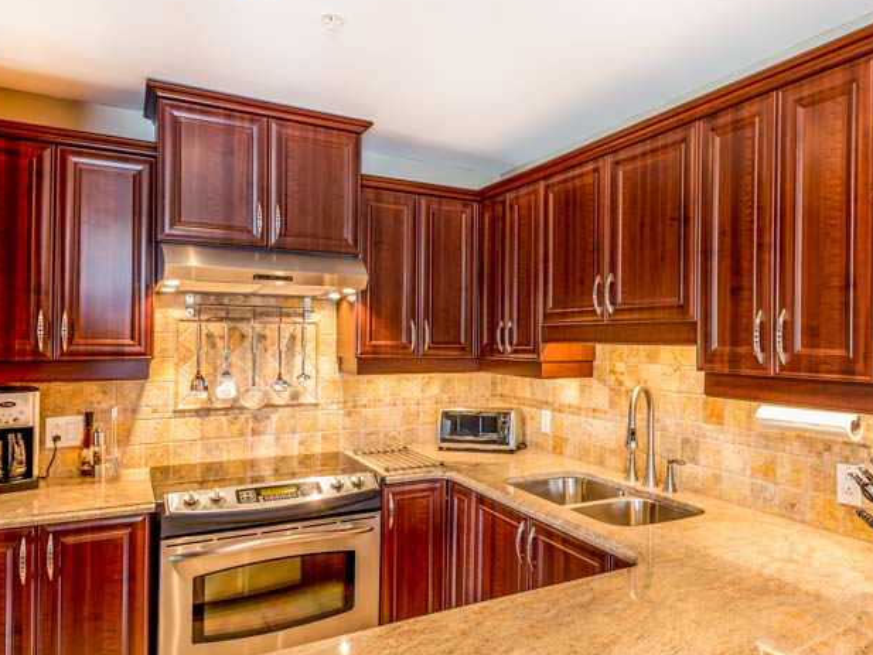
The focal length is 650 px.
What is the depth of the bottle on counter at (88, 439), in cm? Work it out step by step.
Opposite edges: (89, 410), (86, 476)
Real size ~ 27.9 cm
Size in pixels = sqrt((89 - 86)**2 + (476 - 410)**2) = 66 px
Distance = focal length * real size / size in pixels = 650 * 27.9 / 66 = 274.8 cm
